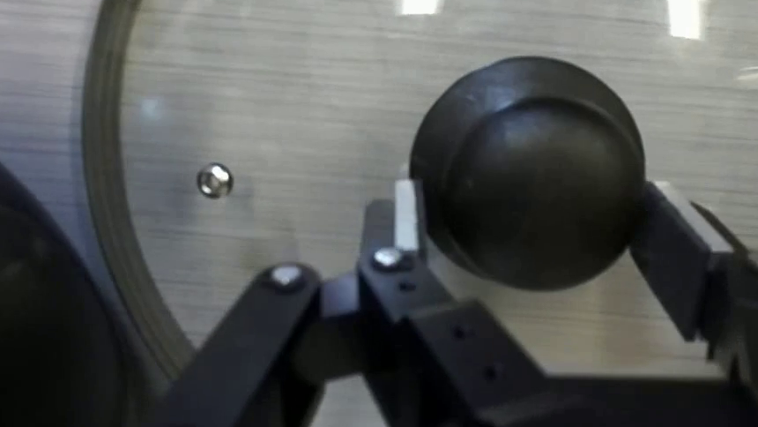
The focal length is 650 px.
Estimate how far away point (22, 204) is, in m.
0.182
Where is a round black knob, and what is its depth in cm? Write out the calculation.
Pixel: (528, 150)
Endpoints: (413, 149), (642, 195)
Apparent size = sqrt((642 - 413)**2 + (195 - 149)**2) = 234 px
Real size ~ 5.6 cm
Distance from the camera = focal length * real size / apparent size = 650 * 5.6 / 234 = 15.6 cm
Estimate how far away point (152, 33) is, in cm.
19.5
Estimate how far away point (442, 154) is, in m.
0.156
